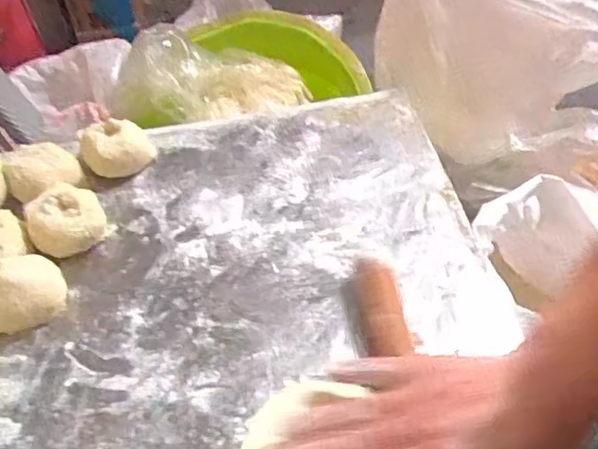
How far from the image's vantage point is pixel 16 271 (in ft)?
1.381

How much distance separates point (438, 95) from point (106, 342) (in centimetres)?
79.1

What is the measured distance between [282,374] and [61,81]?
108.0cm

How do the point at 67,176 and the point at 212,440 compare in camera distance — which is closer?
the point at 212,440

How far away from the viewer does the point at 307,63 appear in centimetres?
98.4

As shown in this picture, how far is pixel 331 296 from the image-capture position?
435mm

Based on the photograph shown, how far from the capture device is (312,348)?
0.406 m

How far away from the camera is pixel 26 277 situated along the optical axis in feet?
1.379

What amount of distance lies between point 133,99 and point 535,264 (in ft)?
2.129

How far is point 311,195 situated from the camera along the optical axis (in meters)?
0.493

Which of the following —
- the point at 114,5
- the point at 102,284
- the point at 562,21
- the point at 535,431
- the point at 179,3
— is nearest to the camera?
the point at 535,431

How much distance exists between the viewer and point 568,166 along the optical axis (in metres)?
0.981

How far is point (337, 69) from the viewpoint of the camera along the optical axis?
99.2 centimetres

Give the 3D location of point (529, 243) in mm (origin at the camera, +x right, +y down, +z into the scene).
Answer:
(354, 30, 952)

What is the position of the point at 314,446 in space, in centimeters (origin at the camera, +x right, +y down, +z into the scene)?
(0.9, 12.3, 34.3)

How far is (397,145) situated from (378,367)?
0.223m

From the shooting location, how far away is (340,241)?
463 mm

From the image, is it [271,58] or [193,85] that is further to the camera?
[271,58]

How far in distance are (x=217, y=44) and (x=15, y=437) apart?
0.710 m

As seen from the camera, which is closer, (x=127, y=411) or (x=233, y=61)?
(x=127, y=411)

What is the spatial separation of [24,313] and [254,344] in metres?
0.154

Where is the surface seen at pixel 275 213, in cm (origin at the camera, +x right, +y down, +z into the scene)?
(-1.8, -0.8, 48.3)

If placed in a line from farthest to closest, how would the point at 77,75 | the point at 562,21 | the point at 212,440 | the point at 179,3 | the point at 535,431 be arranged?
the point at 179,3 > the point at 77,75 > the point at 562,21 > the point at 212,440 > the point at 535,431
